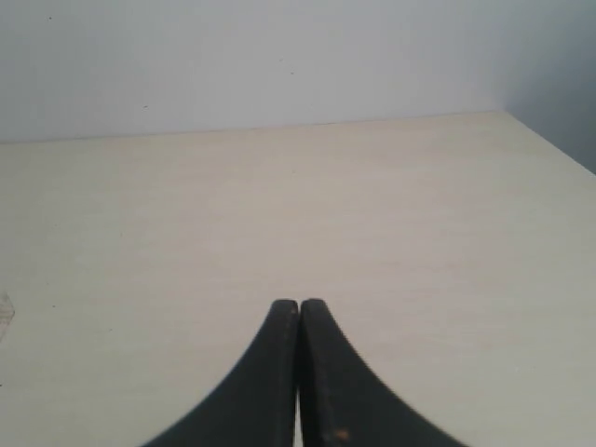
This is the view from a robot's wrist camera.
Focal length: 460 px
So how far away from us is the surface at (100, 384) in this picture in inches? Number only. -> 12.7
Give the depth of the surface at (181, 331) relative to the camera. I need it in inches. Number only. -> 14.2
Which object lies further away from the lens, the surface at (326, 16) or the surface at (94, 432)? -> surface at (326, 16)
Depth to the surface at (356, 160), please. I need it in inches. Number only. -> 23.5
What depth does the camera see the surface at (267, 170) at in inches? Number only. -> 22.8
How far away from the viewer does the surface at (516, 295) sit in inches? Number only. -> 15.2
